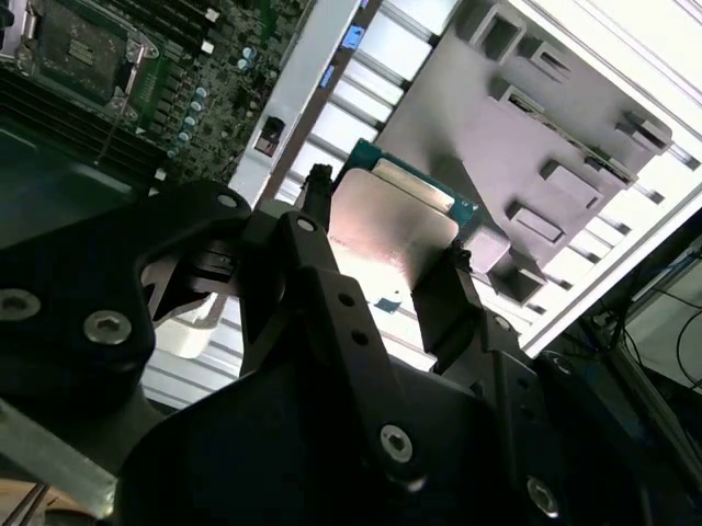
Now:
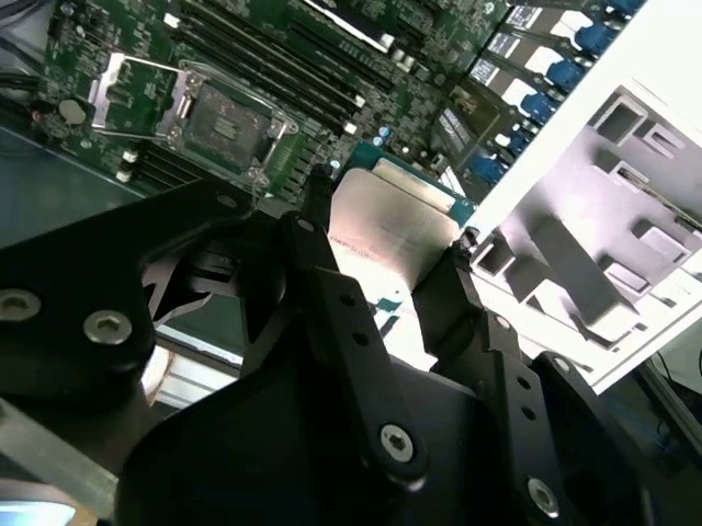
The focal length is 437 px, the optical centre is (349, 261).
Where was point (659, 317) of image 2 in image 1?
[584, 274]
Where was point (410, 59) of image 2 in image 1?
out of view
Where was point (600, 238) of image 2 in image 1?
[508, 182]
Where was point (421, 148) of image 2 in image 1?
hidden
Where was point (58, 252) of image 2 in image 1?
on the gripper
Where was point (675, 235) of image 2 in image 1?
[585, 177]
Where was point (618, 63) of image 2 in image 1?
out of view
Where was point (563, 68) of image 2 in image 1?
out of view
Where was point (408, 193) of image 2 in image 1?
moved
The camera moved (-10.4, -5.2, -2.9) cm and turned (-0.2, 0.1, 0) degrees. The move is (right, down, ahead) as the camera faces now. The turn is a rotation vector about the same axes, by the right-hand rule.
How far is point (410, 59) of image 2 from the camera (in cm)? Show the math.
Match in image 1: out of view, so can't triangulate
Estimated depth ≈ 27.6 cm
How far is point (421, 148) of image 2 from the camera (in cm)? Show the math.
Match in image 1: hidden, so can't triangulate
Estimated depth ≈ 36.7 cm
